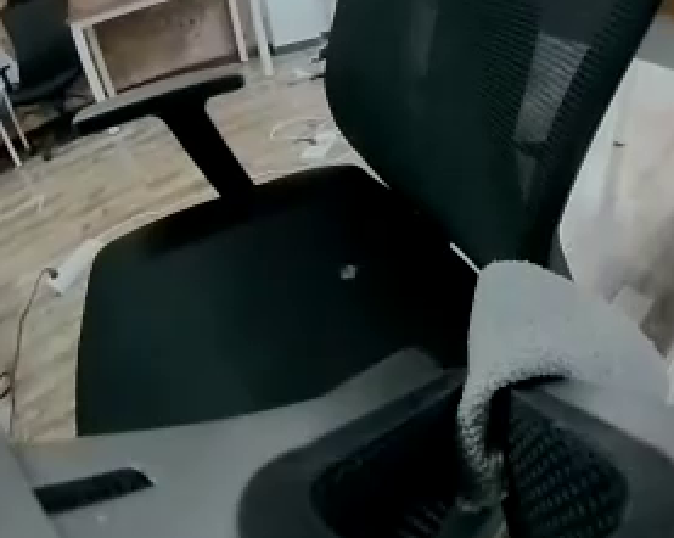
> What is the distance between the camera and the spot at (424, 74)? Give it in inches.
12 in
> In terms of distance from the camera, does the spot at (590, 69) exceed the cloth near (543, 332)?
yep
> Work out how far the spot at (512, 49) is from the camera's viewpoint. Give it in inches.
7 in
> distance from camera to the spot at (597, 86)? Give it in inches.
6 in
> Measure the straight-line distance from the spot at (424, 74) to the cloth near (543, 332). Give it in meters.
0.28 m
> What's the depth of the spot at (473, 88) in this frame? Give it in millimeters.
237 mm
